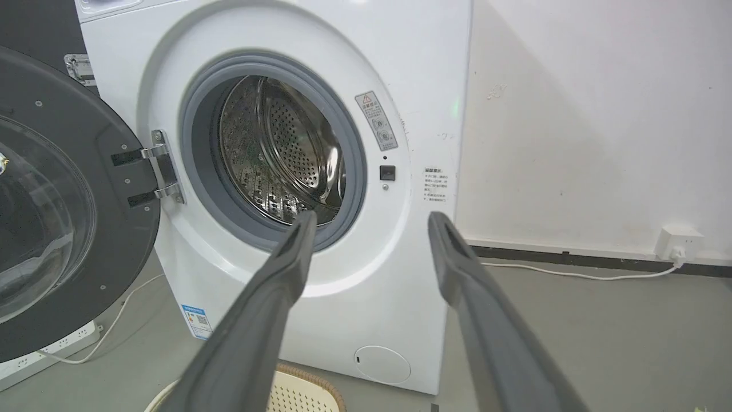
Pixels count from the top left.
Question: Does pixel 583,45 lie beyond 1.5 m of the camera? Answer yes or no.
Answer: no

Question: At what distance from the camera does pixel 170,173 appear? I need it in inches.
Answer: 20.1 in

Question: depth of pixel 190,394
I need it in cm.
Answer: 5.2 cm

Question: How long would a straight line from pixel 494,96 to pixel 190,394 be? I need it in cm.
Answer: 88.2 cm

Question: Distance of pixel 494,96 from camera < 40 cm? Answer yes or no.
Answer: no

